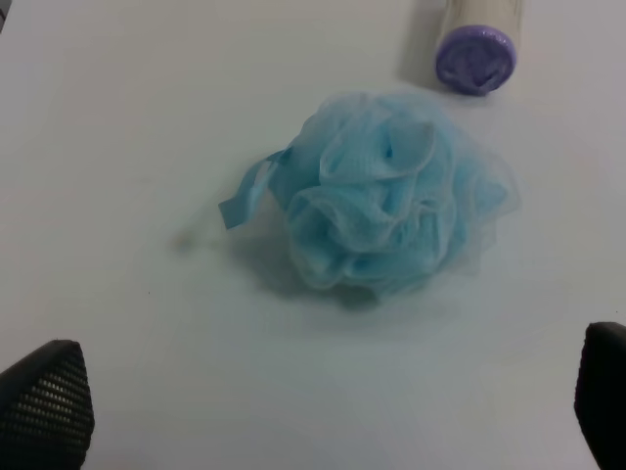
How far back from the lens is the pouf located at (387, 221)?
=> 32.3 cm.
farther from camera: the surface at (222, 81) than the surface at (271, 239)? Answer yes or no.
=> yes
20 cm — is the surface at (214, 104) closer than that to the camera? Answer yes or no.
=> no
